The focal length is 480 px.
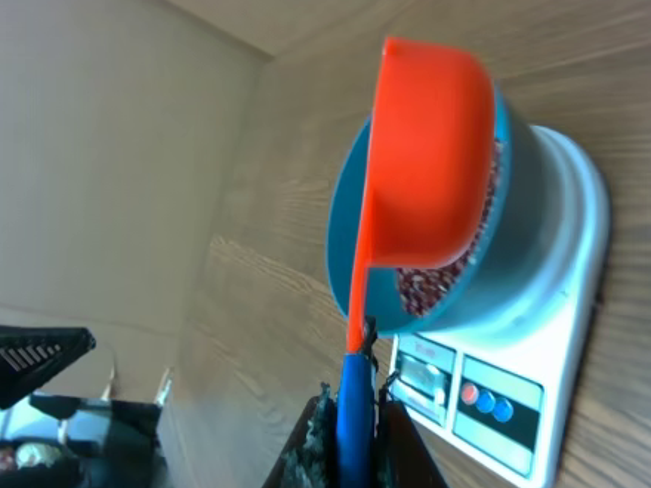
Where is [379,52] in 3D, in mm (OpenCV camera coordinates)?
(67, -233, 582)

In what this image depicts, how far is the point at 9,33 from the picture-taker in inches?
32.91

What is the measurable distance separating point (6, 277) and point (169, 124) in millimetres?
400

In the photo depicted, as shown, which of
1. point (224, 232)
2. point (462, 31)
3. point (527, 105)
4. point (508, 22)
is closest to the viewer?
point (527, 105)

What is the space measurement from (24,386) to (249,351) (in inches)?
15.28

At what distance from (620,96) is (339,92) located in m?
0.42

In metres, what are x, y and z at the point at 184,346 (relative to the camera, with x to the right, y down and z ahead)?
(-0.279, 0.206, 0.991)

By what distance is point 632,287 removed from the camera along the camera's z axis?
249mm

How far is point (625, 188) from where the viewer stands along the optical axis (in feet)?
0.88

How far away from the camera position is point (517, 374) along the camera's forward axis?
278mm

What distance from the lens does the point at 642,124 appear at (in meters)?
0.27

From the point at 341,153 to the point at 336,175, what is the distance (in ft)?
0.10

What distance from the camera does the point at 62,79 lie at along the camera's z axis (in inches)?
34.55

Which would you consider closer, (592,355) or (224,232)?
(592,355)

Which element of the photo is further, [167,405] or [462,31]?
[167,405]

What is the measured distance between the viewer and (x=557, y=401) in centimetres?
25.2

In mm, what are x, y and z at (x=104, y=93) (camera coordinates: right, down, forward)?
(-395, -270, 906)

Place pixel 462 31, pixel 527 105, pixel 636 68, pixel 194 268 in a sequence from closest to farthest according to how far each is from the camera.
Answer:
pixel 636 68 → pixel 527 105 → pixel 462 31 → pixel 194 268

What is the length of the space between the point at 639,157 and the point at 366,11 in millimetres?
485

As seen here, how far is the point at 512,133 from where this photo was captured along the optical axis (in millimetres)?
219

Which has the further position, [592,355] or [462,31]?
[462,31]

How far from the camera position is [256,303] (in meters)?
0.71

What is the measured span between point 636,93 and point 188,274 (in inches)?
36.01
